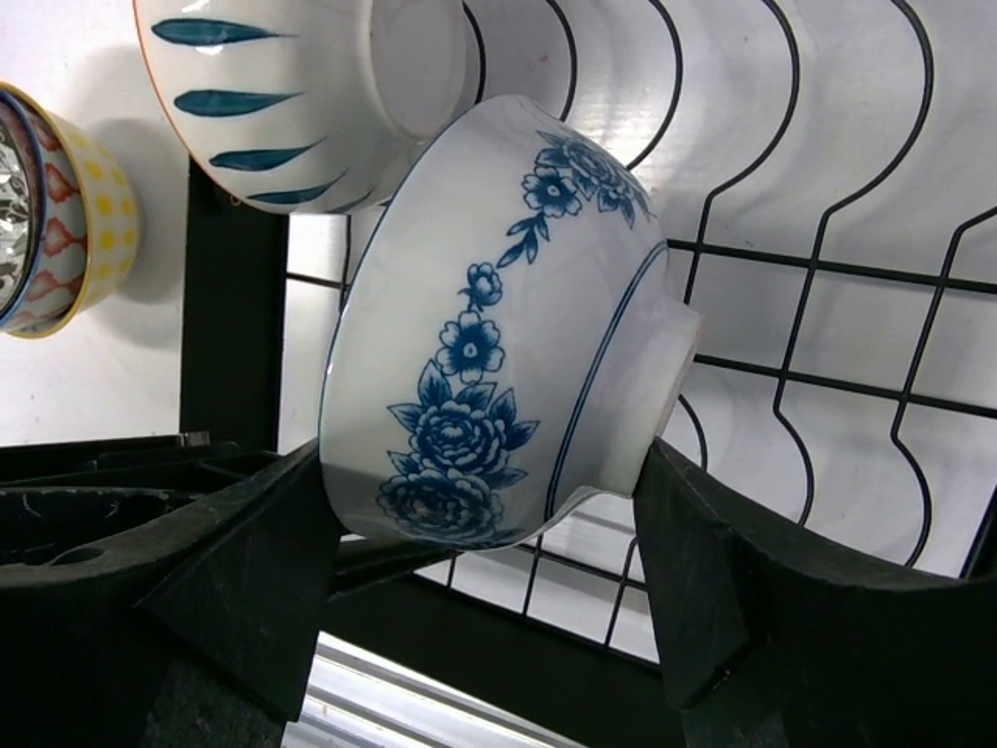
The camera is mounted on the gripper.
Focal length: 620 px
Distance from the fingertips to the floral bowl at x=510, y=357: 5 cm.
